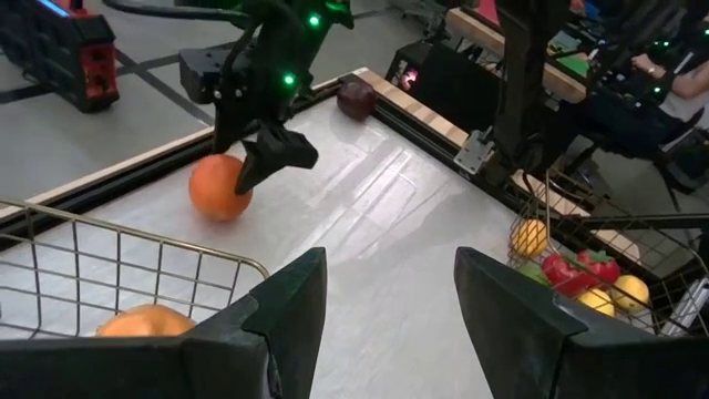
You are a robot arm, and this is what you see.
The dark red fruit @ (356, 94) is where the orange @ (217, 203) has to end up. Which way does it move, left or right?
right
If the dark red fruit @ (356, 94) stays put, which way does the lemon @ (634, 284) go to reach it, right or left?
left
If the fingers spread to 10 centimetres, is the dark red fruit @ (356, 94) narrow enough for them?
yes
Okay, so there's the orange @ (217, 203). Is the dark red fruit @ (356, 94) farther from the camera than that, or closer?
farther
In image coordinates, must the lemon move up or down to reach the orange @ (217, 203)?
up
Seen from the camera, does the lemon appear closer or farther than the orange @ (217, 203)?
farther
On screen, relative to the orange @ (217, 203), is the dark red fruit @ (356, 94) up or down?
up
